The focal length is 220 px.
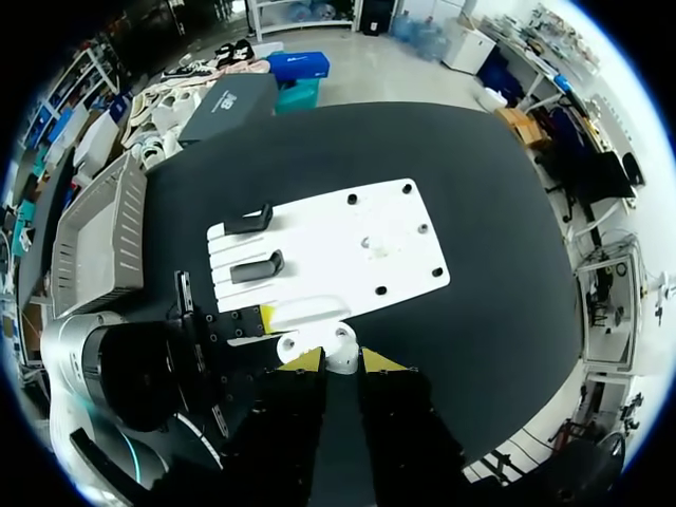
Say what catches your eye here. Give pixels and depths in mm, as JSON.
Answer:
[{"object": "case", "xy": [335, 341], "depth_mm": 130}]

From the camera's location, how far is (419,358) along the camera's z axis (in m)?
0.260

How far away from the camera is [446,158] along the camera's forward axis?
12.55 inches

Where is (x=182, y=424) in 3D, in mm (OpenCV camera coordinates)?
(-252, 249, 212)

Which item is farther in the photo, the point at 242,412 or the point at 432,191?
the point at 432,191

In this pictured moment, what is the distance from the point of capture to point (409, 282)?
269mm

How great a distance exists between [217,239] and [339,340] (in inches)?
8.85

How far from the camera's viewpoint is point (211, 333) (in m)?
0.130

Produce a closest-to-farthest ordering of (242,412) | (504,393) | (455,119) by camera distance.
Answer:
(242,412) < (504,393) < (455,119)

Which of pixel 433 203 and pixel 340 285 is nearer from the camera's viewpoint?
pixel 340 285

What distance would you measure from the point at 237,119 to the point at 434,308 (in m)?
0.634

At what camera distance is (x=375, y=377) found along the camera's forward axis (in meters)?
0.096

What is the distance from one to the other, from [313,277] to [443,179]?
25.0cm

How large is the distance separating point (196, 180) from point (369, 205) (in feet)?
0.900

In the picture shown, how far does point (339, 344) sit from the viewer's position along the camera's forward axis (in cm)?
12.9

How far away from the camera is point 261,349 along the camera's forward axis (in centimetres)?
24.8

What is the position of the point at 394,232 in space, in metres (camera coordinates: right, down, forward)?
(0.066, -0.042, 0.278)

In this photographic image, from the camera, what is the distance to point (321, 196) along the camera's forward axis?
280 mm
